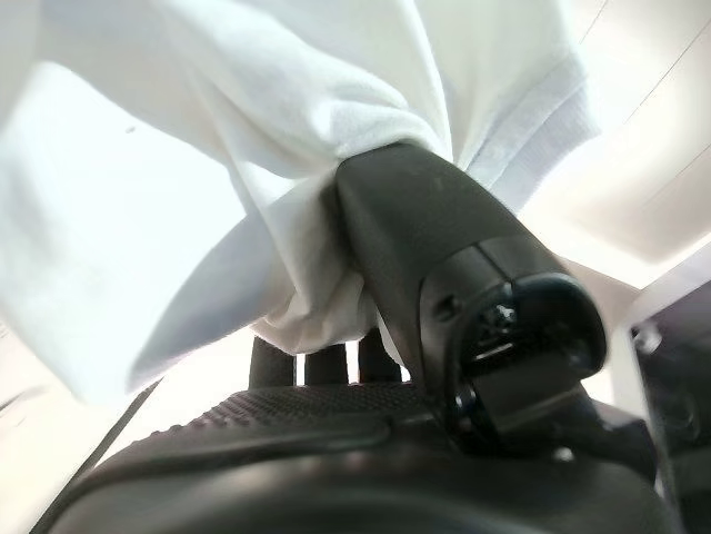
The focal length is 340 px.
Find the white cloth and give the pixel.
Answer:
(256, 167)

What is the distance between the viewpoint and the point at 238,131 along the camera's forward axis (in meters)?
0.092
